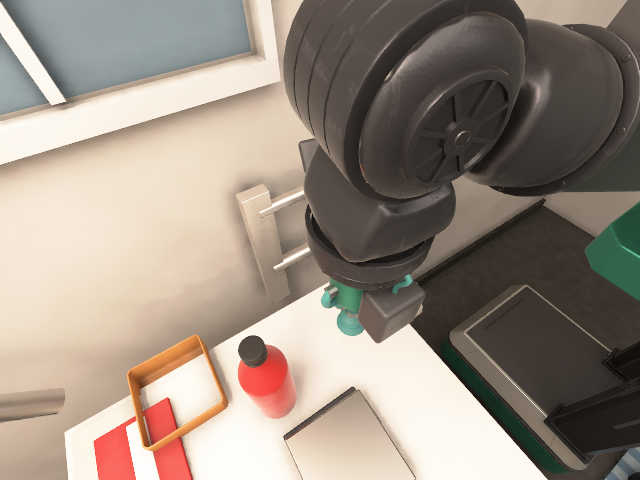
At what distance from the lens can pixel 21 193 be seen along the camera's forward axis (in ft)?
1.44

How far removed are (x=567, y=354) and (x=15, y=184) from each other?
1621mm

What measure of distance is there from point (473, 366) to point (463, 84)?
1377 millimetres

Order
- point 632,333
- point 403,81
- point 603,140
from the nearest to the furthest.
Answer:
point 403,81 → point 603,140 → point 632,333

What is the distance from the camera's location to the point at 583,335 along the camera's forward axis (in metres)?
1.22

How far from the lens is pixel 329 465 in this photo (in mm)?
452

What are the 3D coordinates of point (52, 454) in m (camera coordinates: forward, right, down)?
(0.882, -0.755, 0.606)

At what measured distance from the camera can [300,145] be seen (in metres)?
0.23

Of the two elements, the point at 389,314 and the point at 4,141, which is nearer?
the point at 389,314

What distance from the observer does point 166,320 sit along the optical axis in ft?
2.55

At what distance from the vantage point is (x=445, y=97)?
8.0cm

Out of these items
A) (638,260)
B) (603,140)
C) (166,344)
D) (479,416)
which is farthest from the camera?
(166,344)

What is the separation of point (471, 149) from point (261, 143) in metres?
0.54

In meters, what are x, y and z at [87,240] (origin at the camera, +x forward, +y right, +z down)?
(0.534, -0.398, 0.001)

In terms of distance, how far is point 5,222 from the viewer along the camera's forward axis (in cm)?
45.0

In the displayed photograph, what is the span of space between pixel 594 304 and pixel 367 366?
1.64 metres

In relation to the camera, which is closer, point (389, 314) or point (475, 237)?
point (389, 314)

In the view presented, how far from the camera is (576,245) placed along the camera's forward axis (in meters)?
1.81

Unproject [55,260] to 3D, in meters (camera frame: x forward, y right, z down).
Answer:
(0.526, -0.446, 0.035)

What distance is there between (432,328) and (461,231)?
499 mm

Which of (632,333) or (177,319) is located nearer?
(177,319)

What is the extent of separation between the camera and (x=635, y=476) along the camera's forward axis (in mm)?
1086

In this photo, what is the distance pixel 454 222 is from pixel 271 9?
4.015ft
